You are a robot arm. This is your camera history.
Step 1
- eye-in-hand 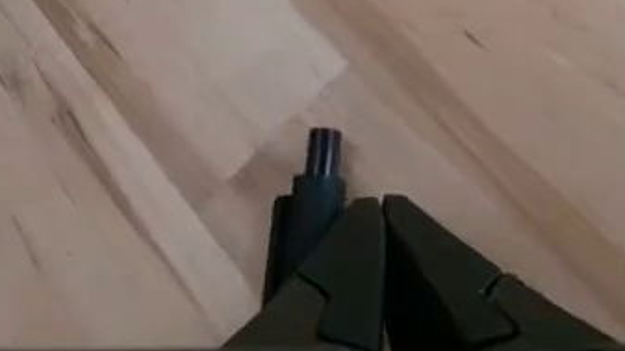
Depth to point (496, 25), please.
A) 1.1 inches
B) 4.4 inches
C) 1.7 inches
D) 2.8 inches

B

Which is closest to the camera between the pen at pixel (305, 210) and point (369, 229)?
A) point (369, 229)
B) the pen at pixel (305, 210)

A

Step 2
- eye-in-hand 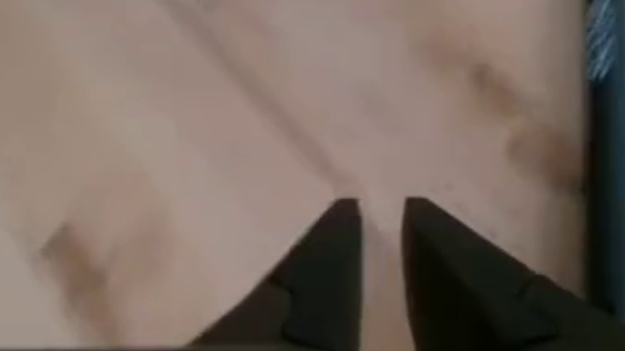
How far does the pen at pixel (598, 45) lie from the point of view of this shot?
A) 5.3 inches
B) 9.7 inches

A

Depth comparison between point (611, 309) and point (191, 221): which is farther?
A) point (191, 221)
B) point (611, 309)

A

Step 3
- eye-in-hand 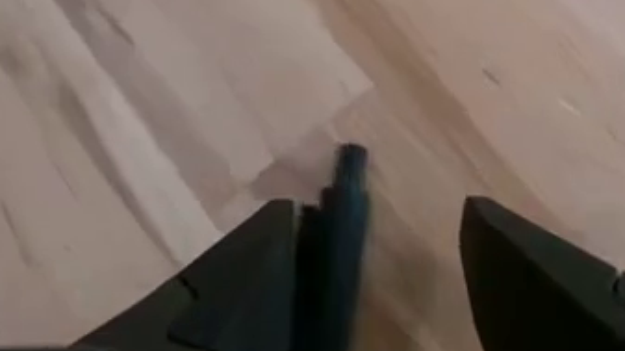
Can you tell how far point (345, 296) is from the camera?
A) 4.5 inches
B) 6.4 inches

A

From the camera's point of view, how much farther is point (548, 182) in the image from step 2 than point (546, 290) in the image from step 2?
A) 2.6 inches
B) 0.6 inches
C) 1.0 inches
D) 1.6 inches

A

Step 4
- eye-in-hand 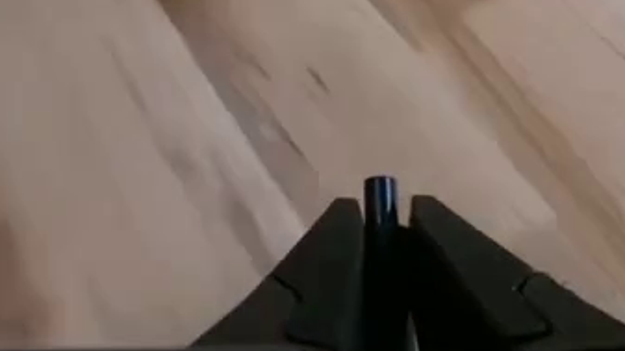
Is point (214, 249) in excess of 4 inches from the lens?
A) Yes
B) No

A

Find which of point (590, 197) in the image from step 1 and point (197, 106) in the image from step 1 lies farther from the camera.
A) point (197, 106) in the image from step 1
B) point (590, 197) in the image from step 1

A

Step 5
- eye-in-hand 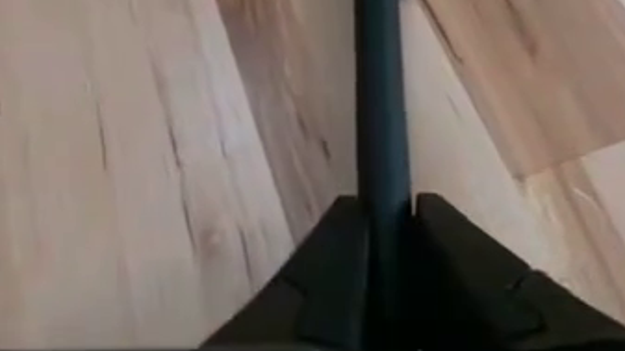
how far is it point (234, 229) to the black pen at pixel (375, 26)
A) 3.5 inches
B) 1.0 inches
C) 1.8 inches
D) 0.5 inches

C

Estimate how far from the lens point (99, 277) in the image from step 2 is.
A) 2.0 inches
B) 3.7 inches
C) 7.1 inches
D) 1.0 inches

C

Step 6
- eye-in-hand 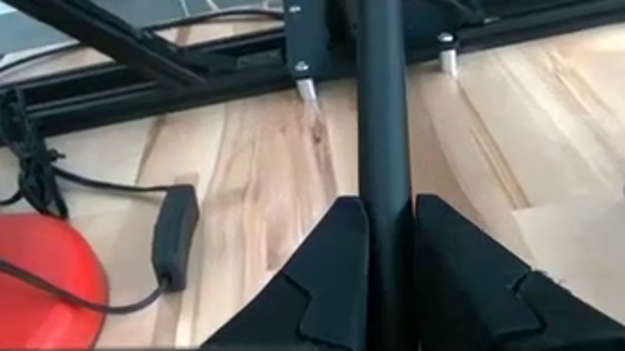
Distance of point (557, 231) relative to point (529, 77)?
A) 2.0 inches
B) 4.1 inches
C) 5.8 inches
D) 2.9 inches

C

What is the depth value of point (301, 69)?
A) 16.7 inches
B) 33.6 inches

A

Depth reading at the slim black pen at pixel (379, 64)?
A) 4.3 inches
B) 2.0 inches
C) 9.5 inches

A

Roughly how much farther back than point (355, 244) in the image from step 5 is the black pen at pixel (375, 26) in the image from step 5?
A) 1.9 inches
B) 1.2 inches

B

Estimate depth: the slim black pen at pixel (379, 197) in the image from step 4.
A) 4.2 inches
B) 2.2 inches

A

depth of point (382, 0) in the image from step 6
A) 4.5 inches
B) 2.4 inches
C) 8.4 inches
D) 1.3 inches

A

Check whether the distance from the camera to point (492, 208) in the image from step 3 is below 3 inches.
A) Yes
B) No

B

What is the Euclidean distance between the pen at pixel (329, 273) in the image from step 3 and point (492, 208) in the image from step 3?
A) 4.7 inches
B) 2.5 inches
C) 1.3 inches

C

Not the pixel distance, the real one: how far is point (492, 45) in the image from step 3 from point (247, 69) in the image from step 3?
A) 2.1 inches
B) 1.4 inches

A

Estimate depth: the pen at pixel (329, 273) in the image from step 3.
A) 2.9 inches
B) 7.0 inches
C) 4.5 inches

C

